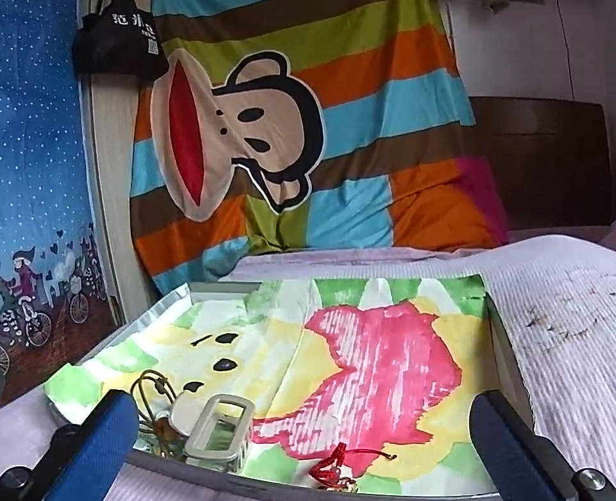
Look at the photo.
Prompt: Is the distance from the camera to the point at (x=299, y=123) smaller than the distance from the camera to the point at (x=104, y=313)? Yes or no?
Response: no

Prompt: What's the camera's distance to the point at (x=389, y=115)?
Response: 1.36m

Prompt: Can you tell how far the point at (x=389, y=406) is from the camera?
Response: 0.28m

